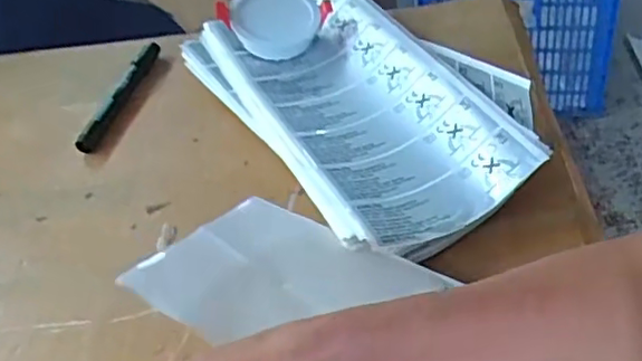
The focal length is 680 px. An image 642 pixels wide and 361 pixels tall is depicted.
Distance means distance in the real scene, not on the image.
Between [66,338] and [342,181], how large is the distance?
0.627 feet

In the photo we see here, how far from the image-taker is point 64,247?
1.574 feet

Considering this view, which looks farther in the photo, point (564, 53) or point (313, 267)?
point (564, 53)

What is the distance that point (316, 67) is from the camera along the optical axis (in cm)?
55.2

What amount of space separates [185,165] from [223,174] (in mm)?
34

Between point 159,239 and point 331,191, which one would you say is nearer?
point 331,191

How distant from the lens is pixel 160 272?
0.339 meters

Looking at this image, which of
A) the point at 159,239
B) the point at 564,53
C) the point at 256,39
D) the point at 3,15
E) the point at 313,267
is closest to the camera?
the point at 313,267

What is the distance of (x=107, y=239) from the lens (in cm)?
48.1

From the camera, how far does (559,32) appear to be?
1564 millimetres

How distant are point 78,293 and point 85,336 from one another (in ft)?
0.122

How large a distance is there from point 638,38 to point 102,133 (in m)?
1.918

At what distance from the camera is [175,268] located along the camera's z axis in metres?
0.346

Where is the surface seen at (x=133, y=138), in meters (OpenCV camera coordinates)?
(-0.150, -0.034, 0.566)

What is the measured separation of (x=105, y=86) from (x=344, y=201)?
29.3cm

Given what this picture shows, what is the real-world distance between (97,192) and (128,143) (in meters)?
0.055

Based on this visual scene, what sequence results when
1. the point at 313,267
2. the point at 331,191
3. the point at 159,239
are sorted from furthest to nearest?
the point at 159,239 > the point at 331,191 > the point at 313,267

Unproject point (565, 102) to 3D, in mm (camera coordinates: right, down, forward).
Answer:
(627, -201, 1691)

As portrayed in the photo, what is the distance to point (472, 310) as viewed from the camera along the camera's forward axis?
0.937ft

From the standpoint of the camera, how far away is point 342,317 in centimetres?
27.5

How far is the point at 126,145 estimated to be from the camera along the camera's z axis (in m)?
0.561

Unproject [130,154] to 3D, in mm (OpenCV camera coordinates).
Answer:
(-149, -20, 554)

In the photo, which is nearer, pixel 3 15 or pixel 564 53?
pixel 3 15
